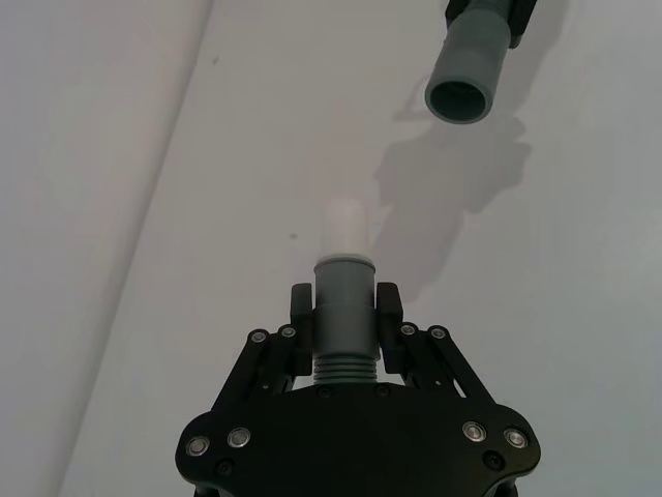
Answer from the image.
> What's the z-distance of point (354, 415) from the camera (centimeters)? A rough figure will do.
~10 centimeters.
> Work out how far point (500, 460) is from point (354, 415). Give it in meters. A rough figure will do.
~0.03 meters.
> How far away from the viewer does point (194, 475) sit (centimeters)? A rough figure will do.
~9 centimeters.
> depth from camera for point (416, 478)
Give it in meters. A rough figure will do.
~0.08 meters.
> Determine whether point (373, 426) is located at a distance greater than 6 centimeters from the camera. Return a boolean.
True
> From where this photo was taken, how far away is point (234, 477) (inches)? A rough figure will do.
~3 inches.
